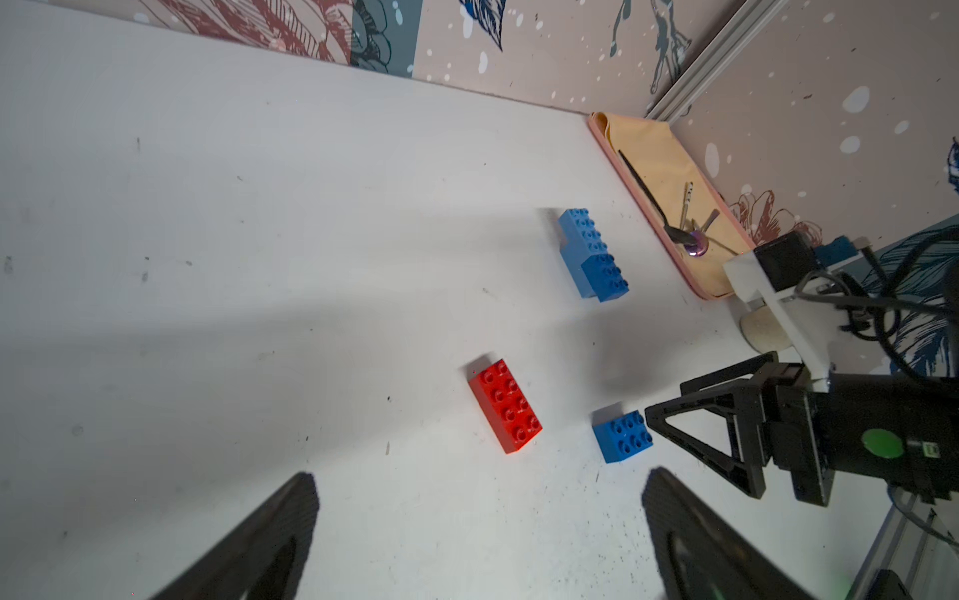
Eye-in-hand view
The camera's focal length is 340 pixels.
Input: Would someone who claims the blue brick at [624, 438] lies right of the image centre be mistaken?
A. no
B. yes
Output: A
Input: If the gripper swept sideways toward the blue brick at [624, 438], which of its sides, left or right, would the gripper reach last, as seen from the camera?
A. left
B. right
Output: B
